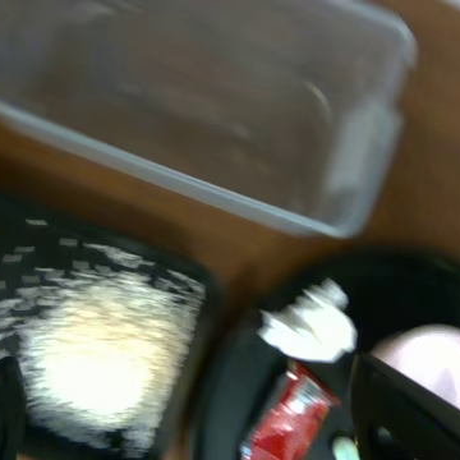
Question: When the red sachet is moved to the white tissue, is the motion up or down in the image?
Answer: Up

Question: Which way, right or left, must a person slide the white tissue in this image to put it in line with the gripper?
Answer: Left

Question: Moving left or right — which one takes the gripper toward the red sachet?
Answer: Right

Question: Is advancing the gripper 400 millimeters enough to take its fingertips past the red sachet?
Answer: Yes

